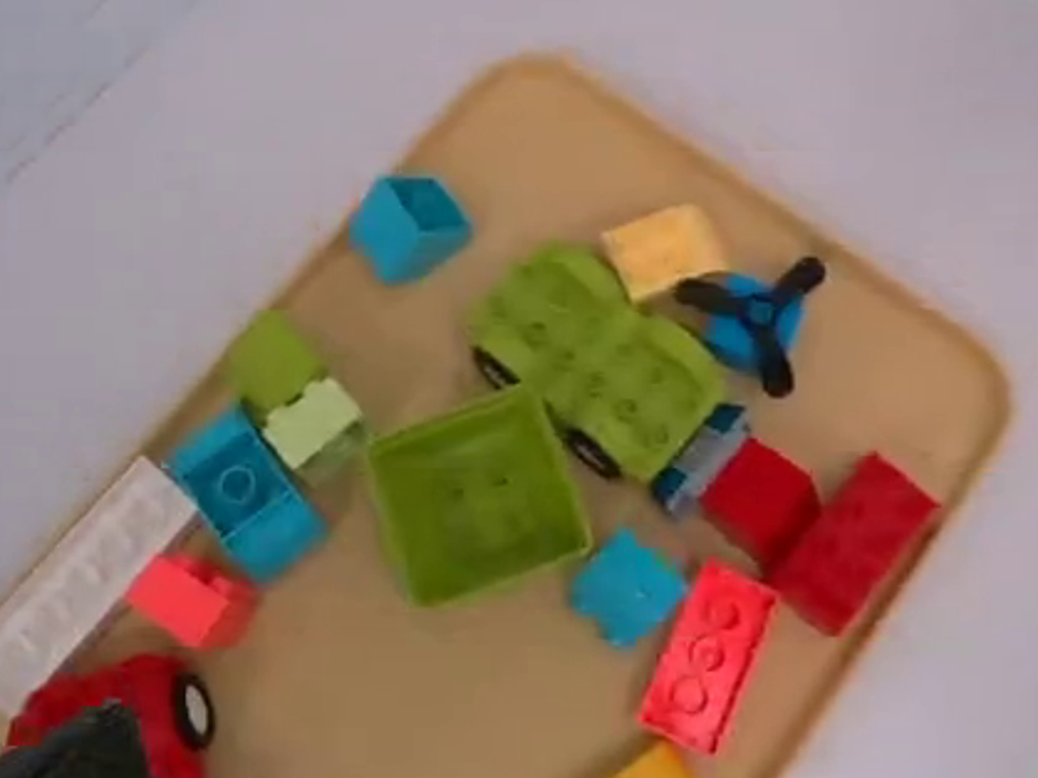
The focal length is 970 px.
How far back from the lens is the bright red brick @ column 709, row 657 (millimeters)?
352 mm
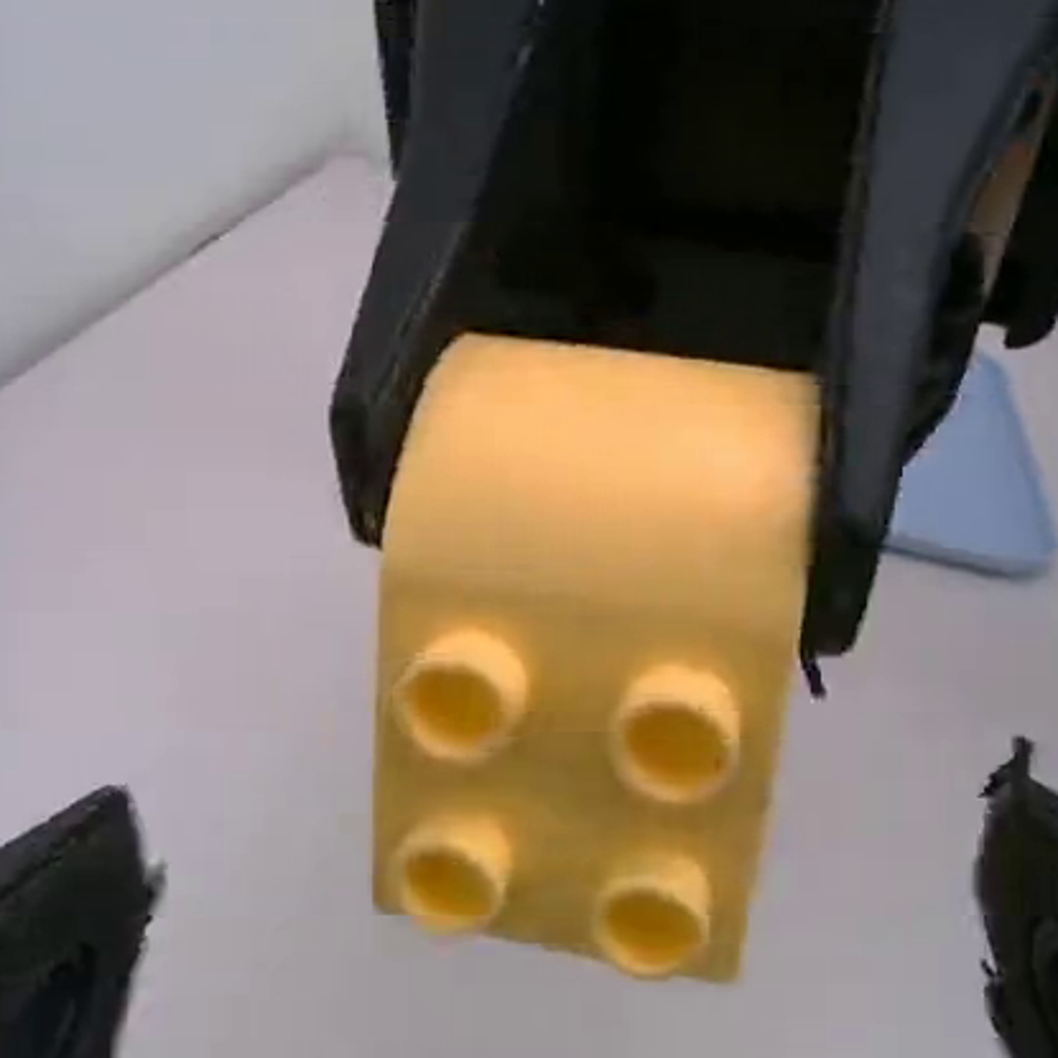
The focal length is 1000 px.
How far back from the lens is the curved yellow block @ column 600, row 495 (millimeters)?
76 mm
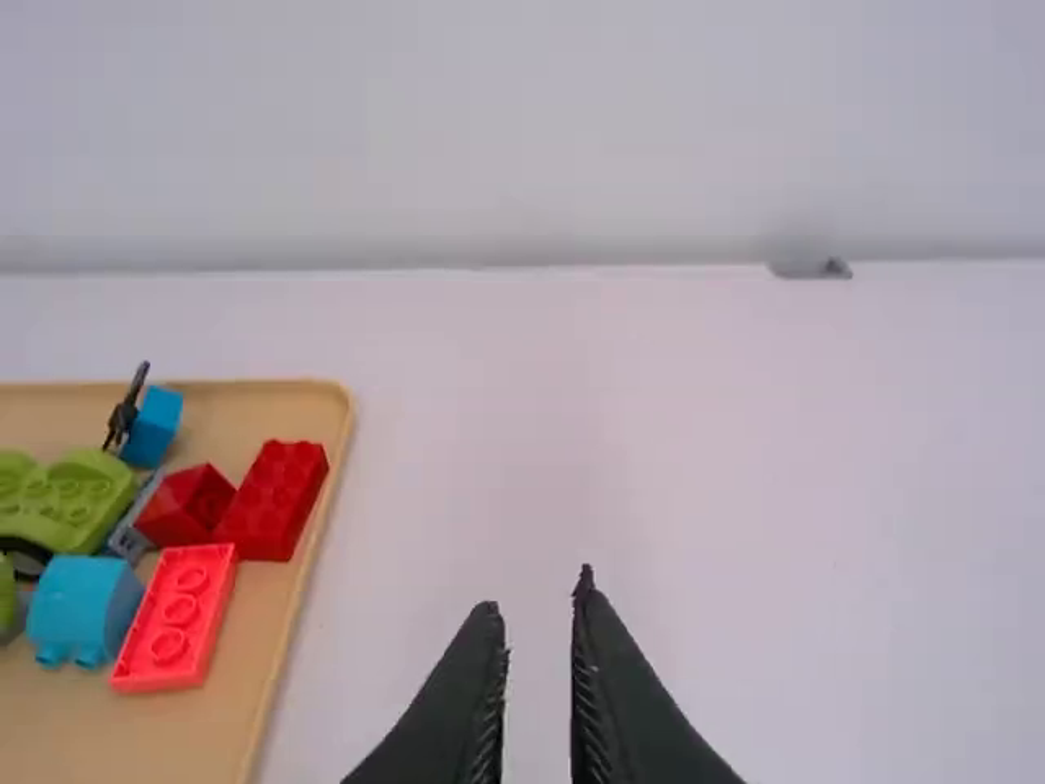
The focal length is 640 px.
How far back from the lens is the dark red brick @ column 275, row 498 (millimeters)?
303 mm
